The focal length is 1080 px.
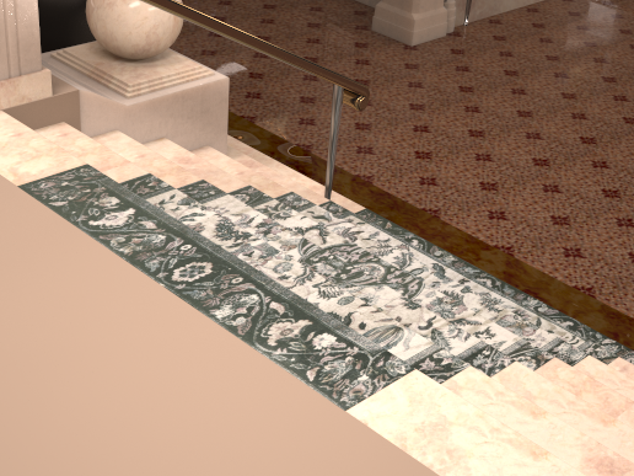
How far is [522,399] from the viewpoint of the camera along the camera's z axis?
3592mm

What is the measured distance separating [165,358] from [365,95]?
8.68 feet

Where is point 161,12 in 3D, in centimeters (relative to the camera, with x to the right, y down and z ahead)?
(-79, -114, 556)

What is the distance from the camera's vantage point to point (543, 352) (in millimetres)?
4262

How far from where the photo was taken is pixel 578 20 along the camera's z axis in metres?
9.74

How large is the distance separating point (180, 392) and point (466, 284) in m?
2.24

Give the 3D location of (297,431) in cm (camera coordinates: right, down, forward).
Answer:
(-6, 57, 315)

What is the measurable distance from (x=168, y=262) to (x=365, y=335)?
29.6 inches

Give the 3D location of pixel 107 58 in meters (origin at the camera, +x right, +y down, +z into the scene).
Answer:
(-1.11, -0.95, 5.81)

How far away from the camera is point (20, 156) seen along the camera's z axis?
4523mm

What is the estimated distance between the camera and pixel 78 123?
5236 millimetres

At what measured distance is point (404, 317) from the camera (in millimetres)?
4178

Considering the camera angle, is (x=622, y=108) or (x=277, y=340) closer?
(x=277, y=340)

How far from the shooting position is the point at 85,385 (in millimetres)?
3263

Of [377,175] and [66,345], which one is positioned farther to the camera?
[377,175]

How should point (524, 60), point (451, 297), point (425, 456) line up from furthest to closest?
point (524, 60)
point (451, 297)
point (425, 456)

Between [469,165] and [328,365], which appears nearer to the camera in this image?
[328,365]

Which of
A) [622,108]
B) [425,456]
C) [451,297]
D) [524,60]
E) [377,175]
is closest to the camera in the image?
[425,456]

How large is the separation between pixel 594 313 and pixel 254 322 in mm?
2592

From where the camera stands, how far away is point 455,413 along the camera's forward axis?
3.28 meters

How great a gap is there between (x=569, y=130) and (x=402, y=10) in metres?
1.94

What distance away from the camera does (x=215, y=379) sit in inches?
131

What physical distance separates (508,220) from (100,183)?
112 inches
